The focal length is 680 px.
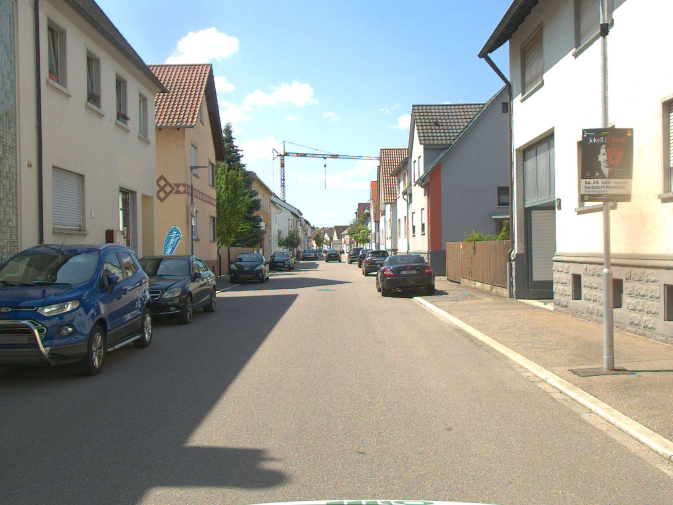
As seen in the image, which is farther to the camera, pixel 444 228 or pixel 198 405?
pixel 444 228

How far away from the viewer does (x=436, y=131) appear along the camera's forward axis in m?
37.7

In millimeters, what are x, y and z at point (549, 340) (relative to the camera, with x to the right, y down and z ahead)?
(3418, 1344, 10854)

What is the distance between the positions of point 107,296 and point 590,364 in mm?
6428

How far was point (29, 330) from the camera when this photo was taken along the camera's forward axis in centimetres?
811

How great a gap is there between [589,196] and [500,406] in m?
2.91

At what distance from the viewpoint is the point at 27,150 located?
13871mm

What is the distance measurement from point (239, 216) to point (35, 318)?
3626 centimetres

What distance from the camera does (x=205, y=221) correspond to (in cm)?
3373

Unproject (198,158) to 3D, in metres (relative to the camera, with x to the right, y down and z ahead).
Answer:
(-6.53, -4.24, 32.29)

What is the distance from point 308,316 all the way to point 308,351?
5442 mm

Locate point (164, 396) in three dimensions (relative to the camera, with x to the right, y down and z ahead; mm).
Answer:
(-1867, 1481, 7389)

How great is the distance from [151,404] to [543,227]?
14305 millimetres

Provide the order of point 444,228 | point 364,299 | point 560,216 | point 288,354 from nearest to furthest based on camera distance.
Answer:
point 288,354, point 560,216, point 364,299, point 444,228

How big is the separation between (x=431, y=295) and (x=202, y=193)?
15667 millimetres

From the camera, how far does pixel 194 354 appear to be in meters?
10.4

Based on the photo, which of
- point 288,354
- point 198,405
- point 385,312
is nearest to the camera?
point 198,405

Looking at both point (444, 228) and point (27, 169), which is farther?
point (444, 228)

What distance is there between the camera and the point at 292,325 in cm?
1389

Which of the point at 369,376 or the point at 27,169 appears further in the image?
the point at 27,169

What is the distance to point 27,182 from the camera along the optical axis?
545 inches

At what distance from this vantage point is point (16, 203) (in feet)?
44.4

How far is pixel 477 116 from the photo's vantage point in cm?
3487
